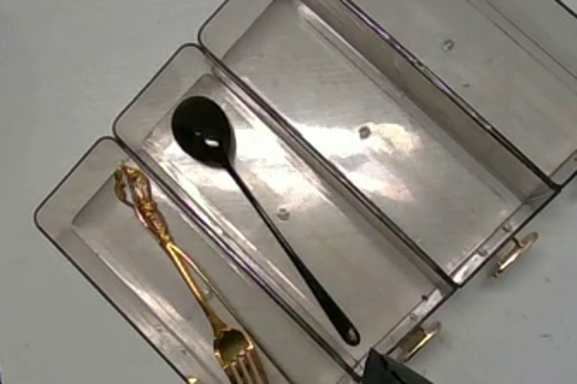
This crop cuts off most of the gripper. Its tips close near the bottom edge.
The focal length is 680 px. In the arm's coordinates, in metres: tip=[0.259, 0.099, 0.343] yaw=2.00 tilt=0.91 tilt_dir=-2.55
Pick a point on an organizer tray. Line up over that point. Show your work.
Organizer tray: pixel (467, 24)
Where the gripper would land: (299, 319)
Gap right in the image ~ 0.112 m
Gap up in the image ~ 0.199 m
Image right, in the arm's axes = (cos(yaw), sin(yaw)) = (cos(2.00), sin(2.00)) = (-0.416, 0.909)
Image up, in the arm's axes = (-sin(yaw), cos(yaw)) = (-0.909, -0.416)
Move = gap right * image right + gap up * image up = 0.112 * (-0.416, 0.909) + 0.199 * (-0.909, -0.416) = (-0.227, 0.019) m
Target = tip + move = (0.259, 0.099) + (-0.227, 0.019) = (0.032, 0.118) m
Length of the move = sqrt((-0.227)**2 + 0.019**2) = 0.228 m
Already lined up (within 0.02 m)? 0.228 >= 0.02, so no
